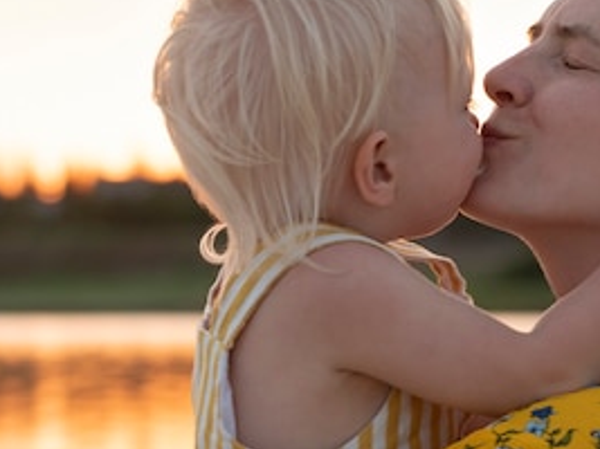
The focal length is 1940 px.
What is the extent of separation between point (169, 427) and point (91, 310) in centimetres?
3184

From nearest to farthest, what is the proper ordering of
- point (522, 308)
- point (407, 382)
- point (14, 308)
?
1. point (407, 382)
2. point (522, 308)
3. point (14, 308)

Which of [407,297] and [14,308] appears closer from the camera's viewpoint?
[407,297]

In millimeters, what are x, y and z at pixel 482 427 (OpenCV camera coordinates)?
(242, 270, 2576)

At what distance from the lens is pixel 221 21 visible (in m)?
2.57

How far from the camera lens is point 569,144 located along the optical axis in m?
2.62

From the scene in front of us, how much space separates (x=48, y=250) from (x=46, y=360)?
3120 centimetres

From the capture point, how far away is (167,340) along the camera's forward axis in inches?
1366

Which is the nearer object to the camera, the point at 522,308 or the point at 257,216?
the point at 257,216

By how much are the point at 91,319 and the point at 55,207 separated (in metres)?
16.0

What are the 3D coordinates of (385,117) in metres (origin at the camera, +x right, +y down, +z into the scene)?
(0.11, -0.14, 2.54)

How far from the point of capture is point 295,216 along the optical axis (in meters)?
2.52

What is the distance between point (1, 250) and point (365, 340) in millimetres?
59334

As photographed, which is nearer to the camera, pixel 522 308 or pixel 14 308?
pixel 522 308

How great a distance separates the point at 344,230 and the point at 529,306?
125 ft

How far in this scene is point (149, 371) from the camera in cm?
2603

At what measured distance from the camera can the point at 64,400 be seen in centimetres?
2200

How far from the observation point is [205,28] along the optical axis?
2574 mm

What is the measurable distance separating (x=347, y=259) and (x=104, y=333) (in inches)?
1421

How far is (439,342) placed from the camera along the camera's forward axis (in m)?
2.42

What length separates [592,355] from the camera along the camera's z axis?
8.10ft

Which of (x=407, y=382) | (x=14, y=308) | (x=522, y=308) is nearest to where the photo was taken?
(x=407, y=382)

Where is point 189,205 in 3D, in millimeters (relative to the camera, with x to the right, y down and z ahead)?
(-3258, -567, 57692)
